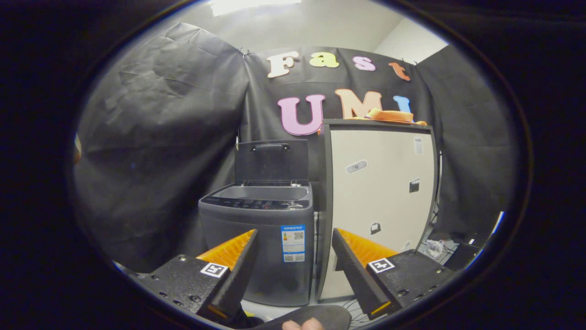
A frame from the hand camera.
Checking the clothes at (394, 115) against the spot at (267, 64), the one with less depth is the clothes at (394, 115).
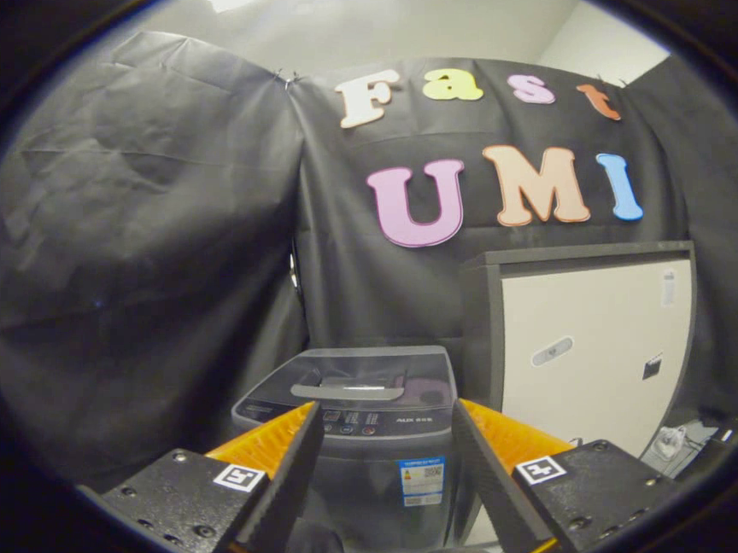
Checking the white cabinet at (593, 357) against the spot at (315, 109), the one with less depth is the white cabinet at (593, 357).
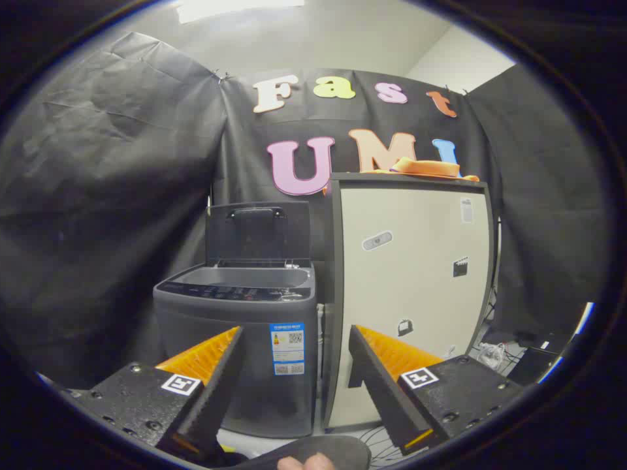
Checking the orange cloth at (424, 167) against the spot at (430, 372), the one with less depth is the spot at (430, 372).
